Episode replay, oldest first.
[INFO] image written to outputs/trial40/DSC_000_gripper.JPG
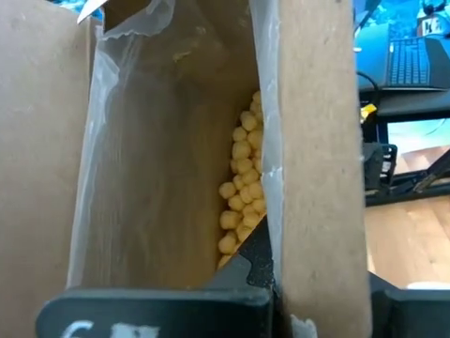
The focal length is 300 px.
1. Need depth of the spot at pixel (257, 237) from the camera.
About 8.3cm
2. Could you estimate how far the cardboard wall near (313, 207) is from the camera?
About 5.4cm
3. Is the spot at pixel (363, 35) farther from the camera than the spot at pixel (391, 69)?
Yes
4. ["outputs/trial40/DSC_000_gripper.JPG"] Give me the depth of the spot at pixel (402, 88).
About 84.6cm
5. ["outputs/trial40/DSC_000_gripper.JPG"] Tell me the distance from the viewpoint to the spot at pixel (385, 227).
About 59.5cm
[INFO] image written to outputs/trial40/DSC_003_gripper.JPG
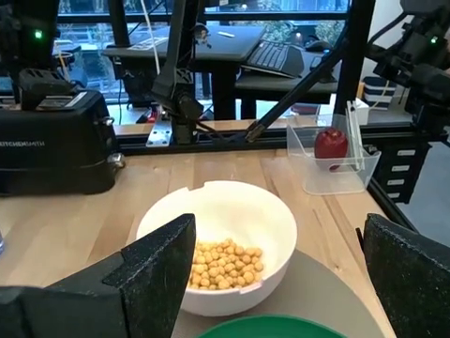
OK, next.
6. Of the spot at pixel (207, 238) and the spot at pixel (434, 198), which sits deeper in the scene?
The spot at pixel (434, 198)
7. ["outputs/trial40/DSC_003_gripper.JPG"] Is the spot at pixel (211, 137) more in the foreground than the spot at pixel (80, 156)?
No
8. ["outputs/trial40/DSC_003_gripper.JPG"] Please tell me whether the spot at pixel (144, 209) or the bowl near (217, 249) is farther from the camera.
The spot at pixel (144, 209)
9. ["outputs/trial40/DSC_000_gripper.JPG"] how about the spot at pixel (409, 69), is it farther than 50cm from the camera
Yes
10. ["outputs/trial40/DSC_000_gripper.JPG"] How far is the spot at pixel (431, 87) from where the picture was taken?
About 80.8cm
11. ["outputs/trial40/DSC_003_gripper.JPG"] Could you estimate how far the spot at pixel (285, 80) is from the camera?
About 94.4cm
